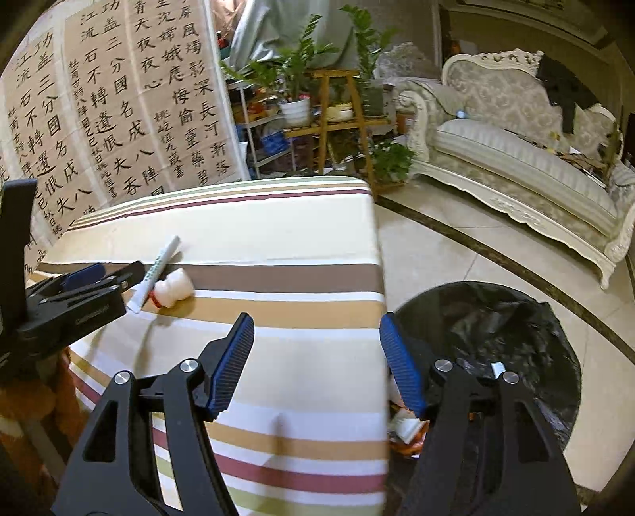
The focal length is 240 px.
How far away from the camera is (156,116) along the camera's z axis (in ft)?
2.240

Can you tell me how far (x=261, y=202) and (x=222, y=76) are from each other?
35.19 inches

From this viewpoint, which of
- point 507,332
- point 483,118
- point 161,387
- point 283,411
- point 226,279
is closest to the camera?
point 161,387

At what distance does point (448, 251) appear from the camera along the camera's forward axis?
1081 mm

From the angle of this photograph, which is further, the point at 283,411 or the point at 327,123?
the point at 327,123

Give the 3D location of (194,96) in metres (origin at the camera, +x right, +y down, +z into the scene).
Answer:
(-0.503, -0.651, 0.746)

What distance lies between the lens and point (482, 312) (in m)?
0.267

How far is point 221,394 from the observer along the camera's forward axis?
0.070 meters

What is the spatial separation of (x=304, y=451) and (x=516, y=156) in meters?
1.458

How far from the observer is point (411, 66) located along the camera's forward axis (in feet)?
7.778

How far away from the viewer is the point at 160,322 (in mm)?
181

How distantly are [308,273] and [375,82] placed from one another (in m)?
1.231

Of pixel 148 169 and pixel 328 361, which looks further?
pixel 148 169

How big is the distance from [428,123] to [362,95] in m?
0.478

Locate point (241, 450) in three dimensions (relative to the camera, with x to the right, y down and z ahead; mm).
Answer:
(-46, 116, 107)

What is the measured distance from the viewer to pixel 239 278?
213 millimetres

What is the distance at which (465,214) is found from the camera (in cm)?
126.5
